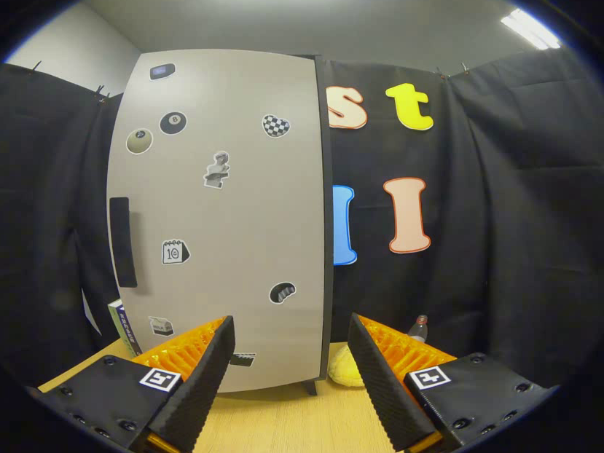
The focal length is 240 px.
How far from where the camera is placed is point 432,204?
2.659 ft

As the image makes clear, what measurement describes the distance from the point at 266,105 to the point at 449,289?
899 mm

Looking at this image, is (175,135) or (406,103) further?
(406,103)

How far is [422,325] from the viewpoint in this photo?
551mm

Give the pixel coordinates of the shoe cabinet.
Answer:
(219, 217)

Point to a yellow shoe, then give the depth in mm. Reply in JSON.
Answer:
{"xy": [346, 371], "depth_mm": 528}

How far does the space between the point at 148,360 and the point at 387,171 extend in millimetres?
898

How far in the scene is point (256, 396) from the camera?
470mm

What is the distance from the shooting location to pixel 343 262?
82.6cm

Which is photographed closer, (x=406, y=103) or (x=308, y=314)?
(x=308, y=314)

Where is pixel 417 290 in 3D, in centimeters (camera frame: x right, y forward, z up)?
(45.0, 82.6, -28.7)

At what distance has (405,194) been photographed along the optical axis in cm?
82.1

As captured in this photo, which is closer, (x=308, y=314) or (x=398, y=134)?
(x=308, y=314)

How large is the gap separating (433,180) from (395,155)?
0.184 m

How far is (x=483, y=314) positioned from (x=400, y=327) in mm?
354

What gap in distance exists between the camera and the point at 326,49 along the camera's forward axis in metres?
0.849

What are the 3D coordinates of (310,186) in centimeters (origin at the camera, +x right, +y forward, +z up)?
(1.3, 37.5, 7.4)

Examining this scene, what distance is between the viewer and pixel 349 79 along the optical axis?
0.835 m

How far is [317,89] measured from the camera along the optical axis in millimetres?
367
